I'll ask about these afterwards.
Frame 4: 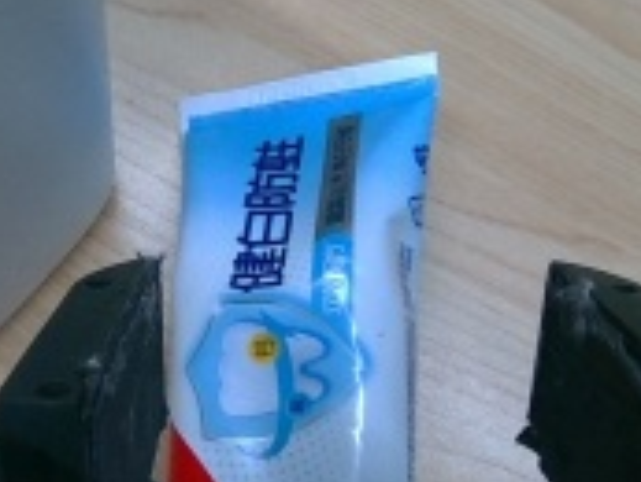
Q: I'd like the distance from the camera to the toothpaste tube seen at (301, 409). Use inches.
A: In this image, the depth of the toothpaste tube seen at (301, 409) is roughly 5.3 inches.
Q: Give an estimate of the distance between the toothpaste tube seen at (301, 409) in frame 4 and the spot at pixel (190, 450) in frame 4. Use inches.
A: The distance from the toothpaste tube seen at (301, 409) in frame 4 to the spot at pixel (190, 450) in frame 4 is 0.8 inches.
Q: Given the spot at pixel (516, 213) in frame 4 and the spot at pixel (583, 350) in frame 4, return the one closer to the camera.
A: Of the two, the spot at pixel (516, 213) in frame 4 and the spot at pixel (583, 350) in frame 4, the one nearest the camera is the spot at pixel (583, 350) in frame 4.
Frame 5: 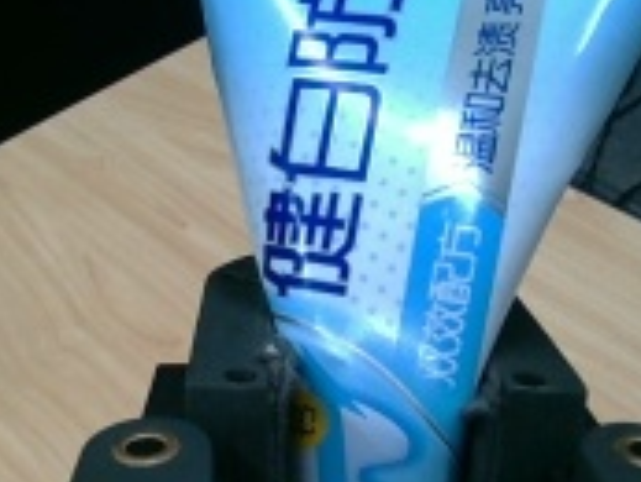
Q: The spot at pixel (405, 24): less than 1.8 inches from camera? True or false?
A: False.
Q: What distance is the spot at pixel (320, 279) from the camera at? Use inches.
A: From the look of it, the spot at pixel (320, 279) is 3.3 inches from the camera.
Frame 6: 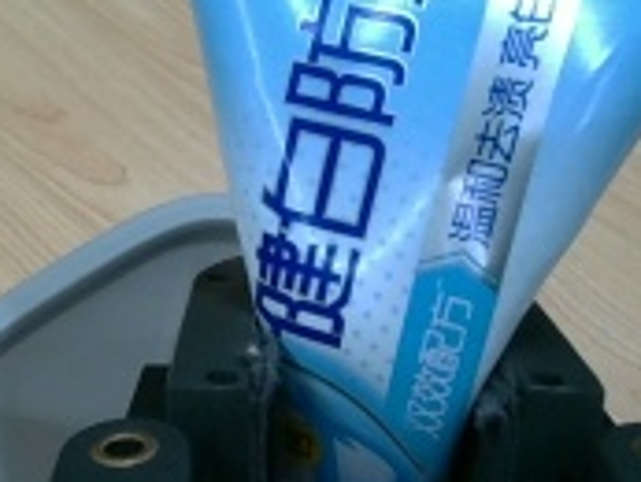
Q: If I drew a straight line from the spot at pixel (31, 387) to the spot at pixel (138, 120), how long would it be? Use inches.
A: A string stretched from the spot at pixel (31, 387) to the spot at pixel (138, 120) would measure 7.3 inches.
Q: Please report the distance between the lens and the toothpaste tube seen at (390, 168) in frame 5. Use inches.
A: Relative to the camera, the toothpaste tube seen at (390, 168) in frame 5 sits at a depth of 3.2 inches.
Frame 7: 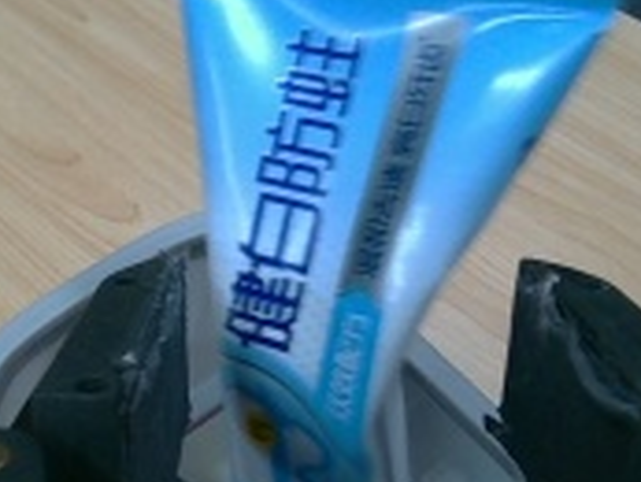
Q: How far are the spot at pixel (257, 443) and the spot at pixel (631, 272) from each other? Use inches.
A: The actual distance between the spot at pixel (257, 443) and the spot at pixel (631, 272) is close to 8.8 inches.
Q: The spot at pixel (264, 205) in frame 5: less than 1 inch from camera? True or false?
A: False.
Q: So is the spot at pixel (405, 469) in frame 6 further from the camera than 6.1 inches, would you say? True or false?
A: False.
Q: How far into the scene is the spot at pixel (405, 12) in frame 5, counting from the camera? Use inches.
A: Measured from the camera, the spot at pixel (405, 12) in frame 5 is 3.2 inches away.
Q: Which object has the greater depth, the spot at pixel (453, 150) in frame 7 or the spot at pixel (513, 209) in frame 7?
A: When the spot at pixel (453, 150) in frame 7 and the spot at pixel (513, 209) in frame 7 are compared by camera distance, the farther is the spot at pixel (513, 209) in frame 7.
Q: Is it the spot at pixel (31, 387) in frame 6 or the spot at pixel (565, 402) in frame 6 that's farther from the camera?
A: Of the spot at pixel (31, 387) in frame 6 and the spot at pixel (565, 402) in frame 6, the camera is farther from the spot at pixel (31, 387) in frame 6.
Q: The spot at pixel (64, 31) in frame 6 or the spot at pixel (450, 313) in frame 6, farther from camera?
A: Out of the spot at pixel (64, 31) in frame 6 and the spot at pixel (450, 313) in frame 6, the one further from the camera is the spot at pixel (64, 31) in frame 6.
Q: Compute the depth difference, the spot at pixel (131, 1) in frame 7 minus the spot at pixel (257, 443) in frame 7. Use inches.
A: The additional distance from the camera to the spot at pixel (131, 1) in frame 7, beyond the spot at pixel (257, 443) in frame 7, is 11.3 inches.
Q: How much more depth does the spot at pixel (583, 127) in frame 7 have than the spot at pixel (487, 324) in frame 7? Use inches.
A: The depth of the spot at pixel (583, 127) in frame 7 exceeds that of the spot at pixel (487, 324) in frame 7 by 2.3 inches.
